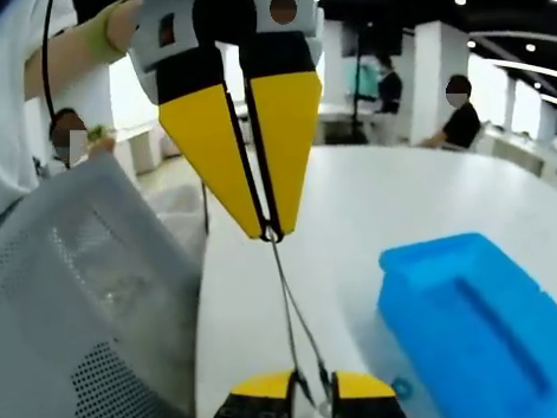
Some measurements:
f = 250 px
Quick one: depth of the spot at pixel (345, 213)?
About 336 millimeters
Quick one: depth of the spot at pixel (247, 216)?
About 65 millimeters
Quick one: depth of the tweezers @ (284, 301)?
About 202 millimeters
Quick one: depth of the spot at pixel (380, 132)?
About 2043 millimeters
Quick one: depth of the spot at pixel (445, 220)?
About 308 millimeters
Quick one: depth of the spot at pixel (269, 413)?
About 56 millimeters
